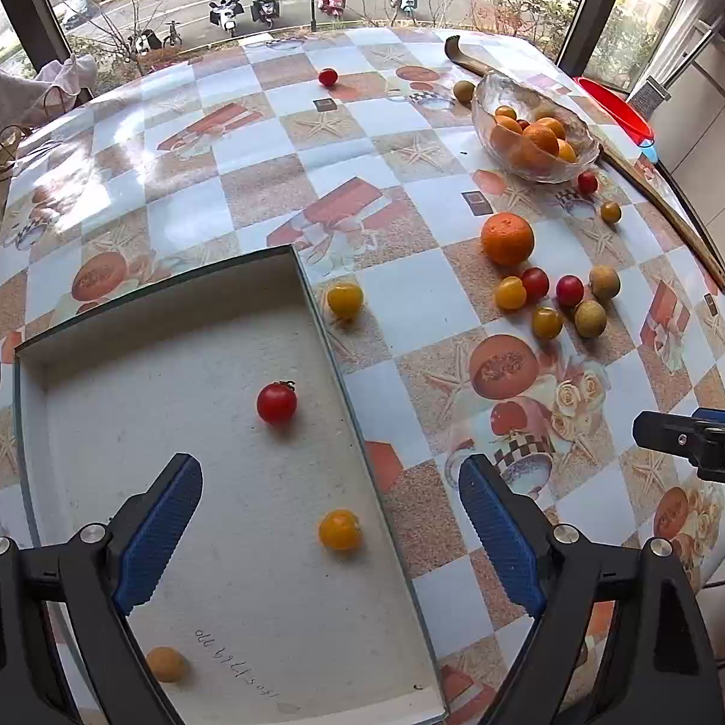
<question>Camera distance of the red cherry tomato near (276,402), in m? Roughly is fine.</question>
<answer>0.19 m</answer>
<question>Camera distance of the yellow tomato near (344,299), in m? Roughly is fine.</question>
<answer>0.21 m</answer>
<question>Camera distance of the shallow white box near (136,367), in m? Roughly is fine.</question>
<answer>0.21 m</answer>
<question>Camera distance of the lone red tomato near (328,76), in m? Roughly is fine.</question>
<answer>0.30 m</answer>
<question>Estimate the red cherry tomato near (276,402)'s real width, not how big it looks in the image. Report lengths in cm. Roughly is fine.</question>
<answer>2 cm</answer>
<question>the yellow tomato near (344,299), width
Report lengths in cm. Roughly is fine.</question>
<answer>2 cm</answer>
